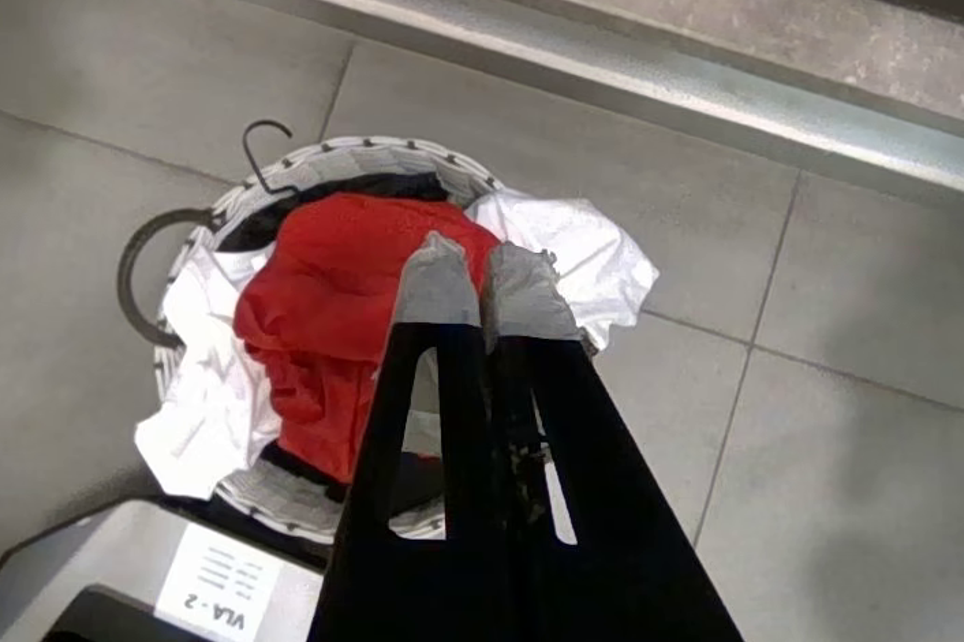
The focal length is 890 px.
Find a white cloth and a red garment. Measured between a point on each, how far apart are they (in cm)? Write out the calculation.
White cloth: pixel (556, 227), depth ≈ 75.8 cm
Red garment: pixel (320, 298), depth ≈ 70.0 cm
Gap in the image plane ≈ 20.6 cm
Depth gap = 75.8 − 70.0 = 5.8 cm
Straight-line distance = √(gap in the image plane² + depth gap²) = √(20.6² + 5.8²) = 21.4 cm
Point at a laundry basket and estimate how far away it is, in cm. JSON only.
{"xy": [283, 500], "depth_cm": 80.5}
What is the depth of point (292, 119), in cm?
114.8
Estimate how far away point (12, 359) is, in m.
1.137
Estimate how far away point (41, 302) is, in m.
1.144
